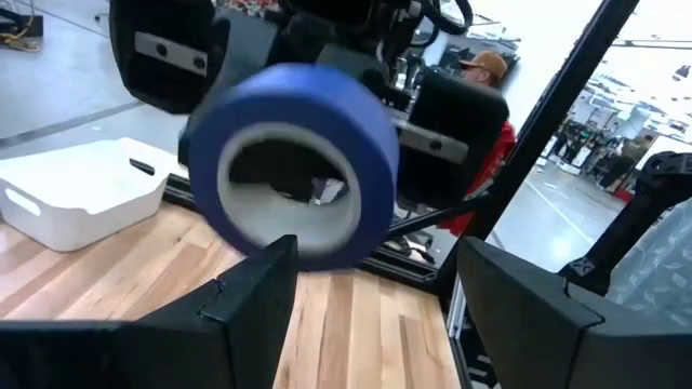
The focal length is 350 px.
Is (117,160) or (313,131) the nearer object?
(313,131)

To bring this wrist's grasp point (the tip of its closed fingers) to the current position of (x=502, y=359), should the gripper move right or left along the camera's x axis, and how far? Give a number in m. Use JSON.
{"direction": "right", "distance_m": 0.027}

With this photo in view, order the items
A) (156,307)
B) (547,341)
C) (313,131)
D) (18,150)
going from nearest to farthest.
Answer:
(547,341), (313,131), (156,307), (18,150)

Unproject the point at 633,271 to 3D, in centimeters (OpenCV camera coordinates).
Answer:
(161.9, 42.0, 196.7)

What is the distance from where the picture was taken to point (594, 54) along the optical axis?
0.521 metres

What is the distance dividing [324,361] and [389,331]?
145mm

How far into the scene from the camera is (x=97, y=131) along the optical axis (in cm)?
271.9

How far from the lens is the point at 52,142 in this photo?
2.379 meters

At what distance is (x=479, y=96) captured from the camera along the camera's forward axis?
15.9cm

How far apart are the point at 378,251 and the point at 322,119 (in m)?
0.676

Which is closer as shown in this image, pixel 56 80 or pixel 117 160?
pixel 117 160

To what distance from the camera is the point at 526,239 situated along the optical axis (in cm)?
365.7

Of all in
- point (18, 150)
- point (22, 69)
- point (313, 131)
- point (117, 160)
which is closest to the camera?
point (313, 131)

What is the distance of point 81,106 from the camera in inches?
117.05

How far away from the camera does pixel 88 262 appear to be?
49.7 centimetres

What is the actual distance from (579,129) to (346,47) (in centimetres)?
549.3

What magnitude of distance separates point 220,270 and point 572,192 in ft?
17.691

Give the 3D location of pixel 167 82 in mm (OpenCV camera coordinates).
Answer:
(-96, -61, 184)

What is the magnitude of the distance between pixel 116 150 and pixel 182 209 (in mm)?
155

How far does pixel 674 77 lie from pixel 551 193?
1.799m

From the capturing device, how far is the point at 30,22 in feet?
12.377

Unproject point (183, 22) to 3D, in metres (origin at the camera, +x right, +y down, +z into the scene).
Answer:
(-0.084, -0.090, 0.178)

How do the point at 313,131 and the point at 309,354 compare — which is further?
the point at 309,354

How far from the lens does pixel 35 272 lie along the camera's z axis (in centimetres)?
45.2

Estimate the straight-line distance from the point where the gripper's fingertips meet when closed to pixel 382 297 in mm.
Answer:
589

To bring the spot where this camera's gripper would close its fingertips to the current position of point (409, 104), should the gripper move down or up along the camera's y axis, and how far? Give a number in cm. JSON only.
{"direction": "up", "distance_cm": 6.5}

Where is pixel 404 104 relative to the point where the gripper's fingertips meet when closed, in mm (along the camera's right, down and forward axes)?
(18, -65, 64)
